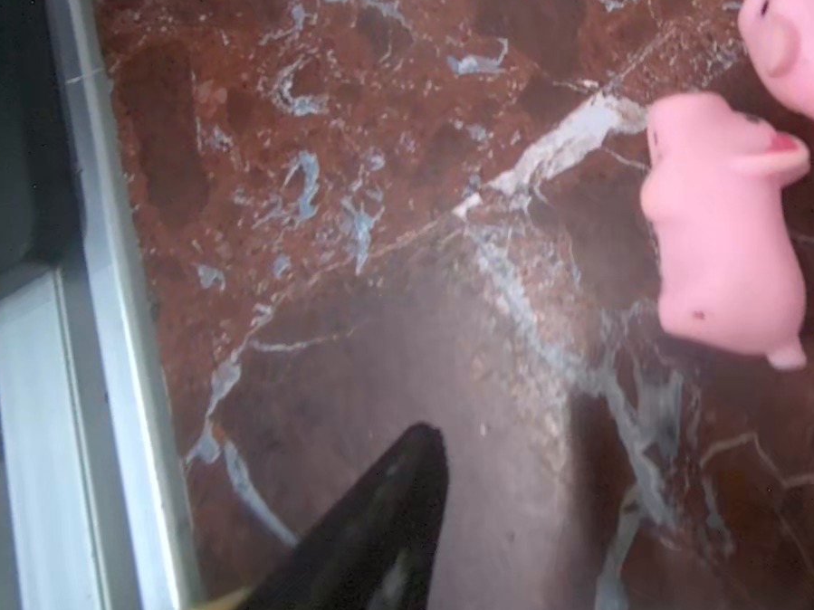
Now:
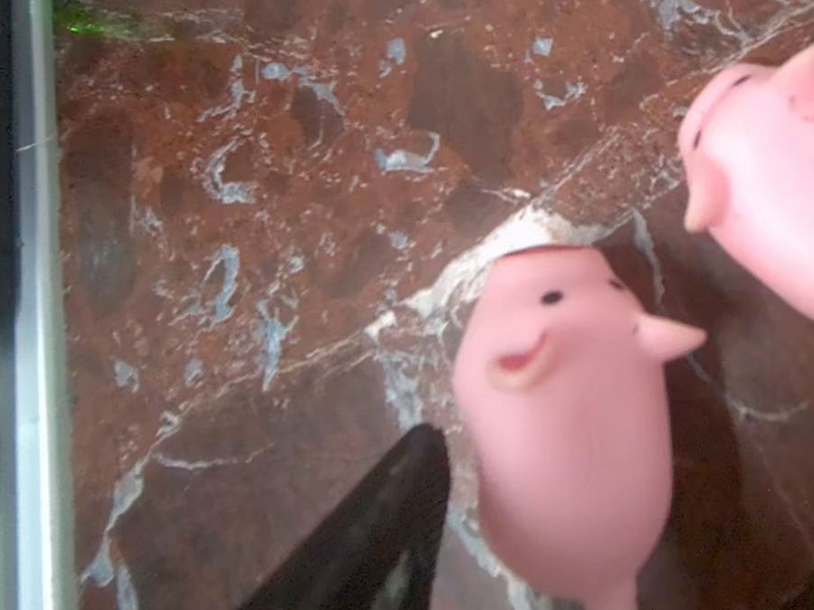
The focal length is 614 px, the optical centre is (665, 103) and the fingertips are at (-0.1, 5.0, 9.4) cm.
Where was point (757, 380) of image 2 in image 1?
[812, 214]
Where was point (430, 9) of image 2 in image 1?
out of view
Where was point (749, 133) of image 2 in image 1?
out of view
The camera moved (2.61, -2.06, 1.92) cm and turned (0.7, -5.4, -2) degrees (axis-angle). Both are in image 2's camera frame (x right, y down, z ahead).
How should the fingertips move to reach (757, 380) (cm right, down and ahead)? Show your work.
In image 1: (812, 214)
Lens distortion: small
Without the rotation = (812, 214) rotated by (-0.7, 5.4, 2) degrees = (871, 231)
Shift in y = 231 - 380 = -149 px
Pixels from centre = 231 - 103 = 128 px
Depth = (focal length * move down - pixels from centre * move ahead) / shift = (614 * (-2.06) - 128 * 1.92) / (-149) = (-1264.84 - 245.76) / (-149) = -1510.6 / (-149) = 10.1 cm
Right of the camera: about 1.5 cm
Down from the camera: about 4.3 cm
Offset = (right, down, depth) - fingertips = (1.5, 4.3, 10.1) - (-0.1, 5.0, 9.4) = (1.6, -0.7, 0.7) cm
Between the fingers? maybe
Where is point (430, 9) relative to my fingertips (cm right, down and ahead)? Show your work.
In image 1: out of view, so can't triangulate
Depth: about 14.6 cm
Right of the camera = (x - centre x) * depth / focal length = (430 - 665) * 14.6 / 614 = -5.6 cm
Down from the camera = (y - centre y) * depth / focal length = (9 - 103) * 14.6 / 614 = -2.2 cm
Offset = (right, down, depth) - fingertips = (-5.6, -2.2, 14.6) - (-0.1, 5.0, 9.4) = (-5.5, -7.2, 5.2) cm
Between the fingers? no
